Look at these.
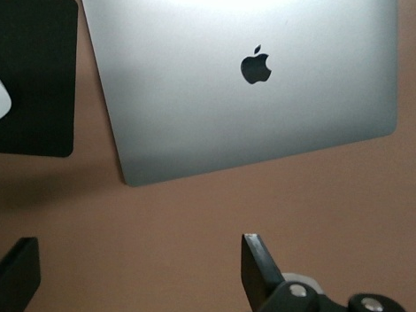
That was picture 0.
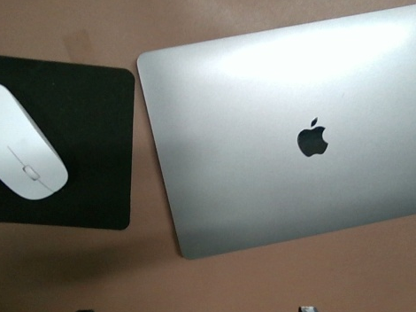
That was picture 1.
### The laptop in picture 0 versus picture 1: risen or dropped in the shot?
risen

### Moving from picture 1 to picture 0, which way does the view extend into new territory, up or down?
down

